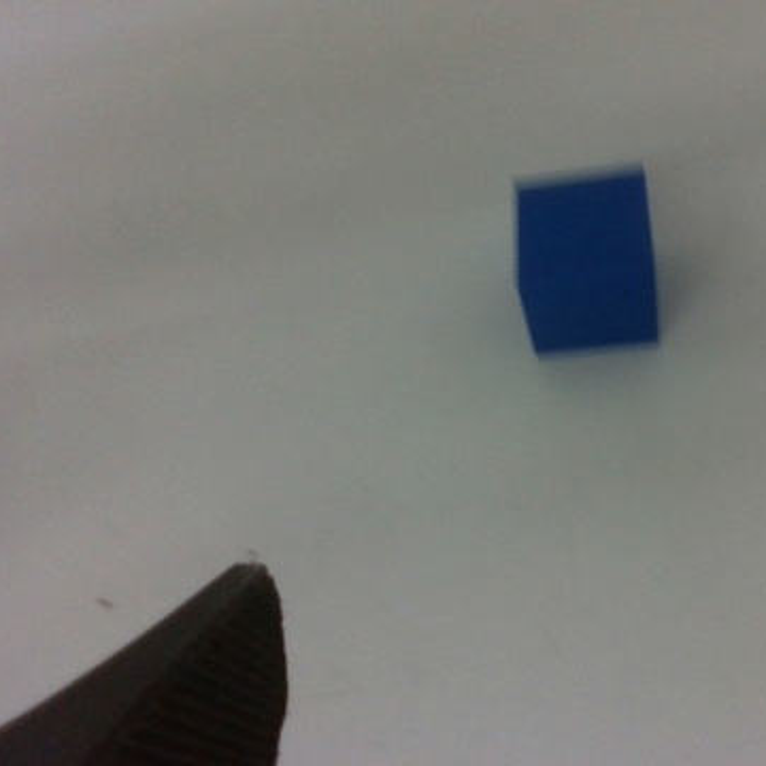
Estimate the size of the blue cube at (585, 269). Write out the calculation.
Actual span ≈ 6.4 cm
Endpoints: (575, 180), (594, 347)
Apparent span = √((594 - 575)² + (347 - 180)²) = 168 px
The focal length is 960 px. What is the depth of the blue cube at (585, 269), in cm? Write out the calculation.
Depth = focal length × actual span / apparent span = 960 × 6.4 / 168 = 36.6 cm
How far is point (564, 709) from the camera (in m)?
0.306
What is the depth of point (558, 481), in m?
0.350
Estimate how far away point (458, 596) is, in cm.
33.2
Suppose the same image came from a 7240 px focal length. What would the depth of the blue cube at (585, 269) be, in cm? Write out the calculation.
Depth = focal length × actual span / apparent span = 7240 × 6.4 / 168 = 275.8 cm
